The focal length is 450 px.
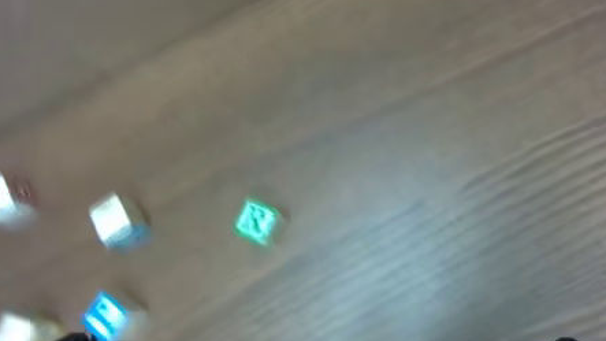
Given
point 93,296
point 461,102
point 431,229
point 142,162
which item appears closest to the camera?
point 431,229

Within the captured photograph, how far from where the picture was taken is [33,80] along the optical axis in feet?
1.464

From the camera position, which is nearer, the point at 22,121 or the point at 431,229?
the point at 431,229

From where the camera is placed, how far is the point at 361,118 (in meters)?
0.383

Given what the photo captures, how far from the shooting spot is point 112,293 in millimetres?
391

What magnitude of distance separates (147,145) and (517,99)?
1.091 ft

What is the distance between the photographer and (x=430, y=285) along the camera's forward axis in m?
0.325

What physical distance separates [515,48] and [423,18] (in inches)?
3.31

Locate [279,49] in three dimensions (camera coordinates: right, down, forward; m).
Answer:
(-0.021, -0.113, 0.427)

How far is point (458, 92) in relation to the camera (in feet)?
1.207

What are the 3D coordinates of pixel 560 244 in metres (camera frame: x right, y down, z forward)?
(0.189, 0.054, 0.309)

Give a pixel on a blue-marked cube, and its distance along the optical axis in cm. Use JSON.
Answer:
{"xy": [104, 315], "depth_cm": 35.2}

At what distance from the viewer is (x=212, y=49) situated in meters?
0.447

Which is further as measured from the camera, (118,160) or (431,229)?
(118,160)

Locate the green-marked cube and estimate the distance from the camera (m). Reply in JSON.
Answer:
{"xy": [257, 221], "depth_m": 0.347}

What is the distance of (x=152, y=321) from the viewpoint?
0.373 meters

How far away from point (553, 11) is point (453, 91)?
4.32 inches

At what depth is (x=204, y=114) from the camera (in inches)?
16.76

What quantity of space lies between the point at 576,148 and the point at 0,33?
0.475 metres
